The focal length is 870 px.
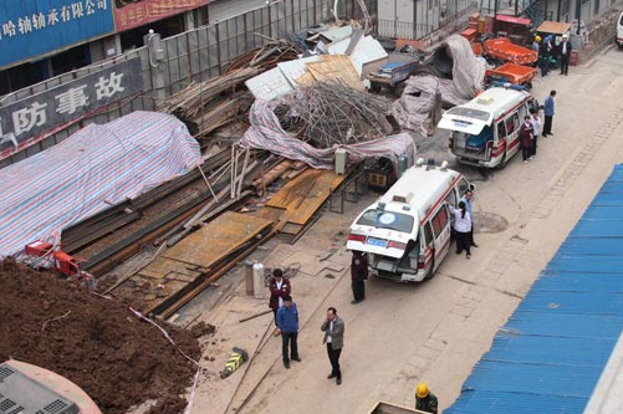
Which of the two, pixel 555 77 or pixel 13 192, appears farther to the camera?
pixel 555 77

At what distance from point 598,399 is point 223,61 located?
26.8 meters

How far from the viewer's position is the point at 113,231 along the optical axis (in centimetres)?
1922

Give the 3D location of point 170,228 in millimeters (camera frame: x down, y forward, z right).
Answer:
(486, 19818, -3206)

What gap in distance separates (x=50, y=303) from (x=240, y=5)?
66.7 ft

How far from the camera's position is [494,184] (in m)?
23.0

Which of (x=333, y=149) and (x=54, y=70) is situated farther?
(x=54, y=70)

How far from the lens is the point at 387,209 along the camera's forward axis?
17.8 metres

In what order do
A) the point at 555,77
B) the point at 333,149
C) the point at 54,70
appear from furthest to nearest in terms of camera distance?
the point at 555,77 > the point at 54,70 > the point at 333,149

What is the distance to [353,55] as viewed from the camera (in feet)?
98.4

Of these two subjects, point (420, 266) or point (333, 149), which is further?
point (333, 149)

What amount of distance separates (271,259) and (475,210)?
5586 millimetres

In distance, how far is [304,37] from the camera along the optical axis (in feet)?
103

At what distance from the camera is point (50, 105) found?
21.9 meters

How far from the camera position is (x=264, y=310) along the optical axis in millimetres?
17162

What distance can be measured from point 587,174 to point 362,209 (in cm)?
656

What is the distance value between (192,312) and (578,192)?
10927 millimetres

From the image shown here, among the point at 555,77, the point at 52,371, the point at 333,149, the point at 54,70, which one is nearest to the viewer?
the point at 52,371

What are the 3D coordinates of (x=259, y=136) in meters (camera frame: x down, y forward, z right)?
(-1.88, 23.06, -1.38)

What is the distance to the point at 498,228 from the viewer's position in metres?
20.6

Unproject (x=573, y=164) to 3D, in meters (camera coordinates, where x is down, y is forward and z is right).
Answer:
(-1.18, 24.25, 7.35)

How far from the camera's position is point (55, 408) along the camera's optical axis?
38.2 feet

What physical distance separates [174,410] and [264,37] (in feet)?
62.2
